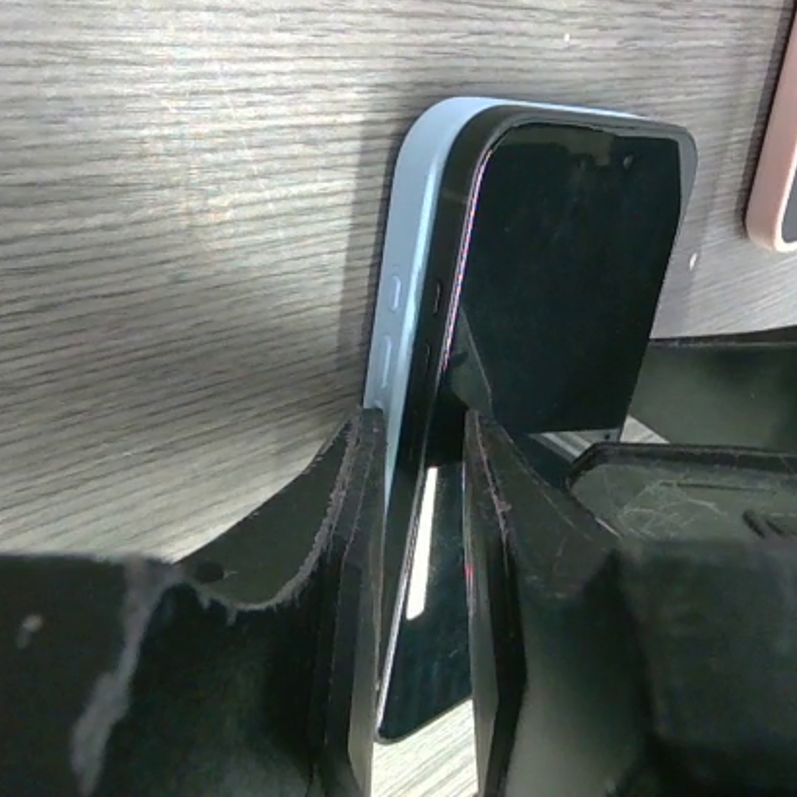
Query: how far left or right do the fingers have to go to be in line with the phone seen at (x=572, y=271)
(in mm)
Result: Right: 30 mm.
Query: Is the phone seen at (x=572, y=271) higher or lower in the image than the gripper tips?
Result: Higher.
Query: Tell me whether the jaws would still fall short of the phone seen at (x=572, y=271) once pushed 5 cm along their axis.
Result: Nope.
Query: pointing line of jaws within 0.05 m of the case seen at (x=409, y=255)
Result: Yep.
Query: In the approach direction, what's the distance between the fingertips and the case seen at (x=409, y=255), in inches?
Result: Approx. 0.6 in.
